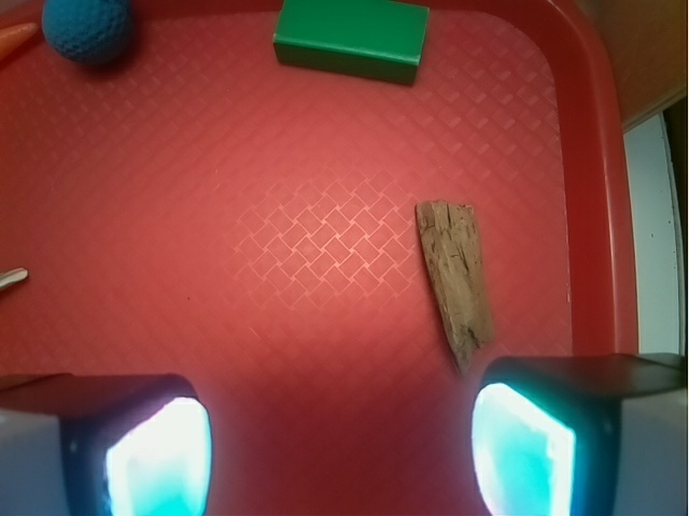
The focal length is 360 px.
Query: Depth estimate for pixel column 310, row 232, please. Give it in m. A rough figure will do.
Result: Pixel column 310, row 232 sits about 0.15 m away.
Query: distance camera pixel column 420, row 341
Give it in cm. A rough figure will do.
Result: That's 14 cm.
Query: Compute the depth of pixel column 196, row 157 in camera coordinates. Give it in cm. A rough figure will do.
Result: Estimated at 15 cm.
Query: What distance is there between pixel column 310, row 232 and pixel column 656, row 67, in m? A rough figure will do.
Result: About 0.14 m apart.
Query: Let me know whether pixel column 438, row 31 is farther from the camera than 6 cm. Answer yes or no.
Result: yes
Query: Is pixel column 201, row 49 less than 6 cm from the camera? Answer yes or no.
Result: no
